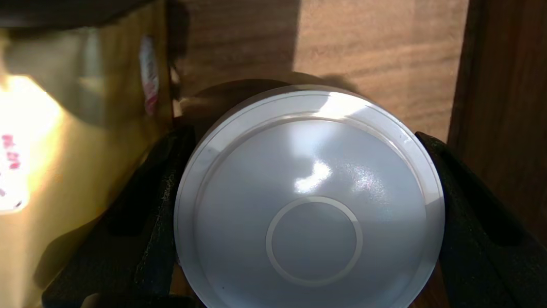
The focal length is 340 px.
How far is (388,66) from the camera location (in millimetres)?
132

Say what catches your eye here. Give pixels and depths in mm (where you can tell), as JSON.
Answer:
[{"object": "white round tub", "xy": [310, 208]}, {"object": "yellow packet", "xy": [50, 165]}, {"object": "drawer", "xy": [374, 37], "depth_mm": 126}]

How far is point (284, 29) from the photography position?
0.122 meters

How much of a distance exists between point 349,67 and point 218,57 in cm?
5.0

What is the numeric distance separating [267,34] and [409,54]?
0.057 meters

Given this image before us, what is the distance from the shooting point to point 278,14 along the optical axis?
119mm

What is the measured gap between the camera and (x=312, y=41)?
125 mm

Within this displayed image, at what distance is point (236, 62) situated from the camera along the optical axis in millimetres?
125

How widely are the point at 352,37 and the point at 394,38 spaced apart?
0.017 metres

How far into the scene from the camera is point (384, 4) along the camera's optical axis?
0.121 m

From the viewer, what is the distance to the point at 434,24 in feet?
0.414

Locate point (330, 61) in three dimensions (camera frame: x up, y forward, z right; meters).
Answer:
(0.036, 0.128, 0.022)

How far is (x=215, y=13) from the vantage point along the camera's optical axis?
0.385 ft

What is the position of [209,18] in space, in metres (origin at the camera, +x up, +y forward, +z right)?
(0.048, 0.118, -0.022)

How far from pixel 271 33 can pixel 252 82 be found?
19 mm
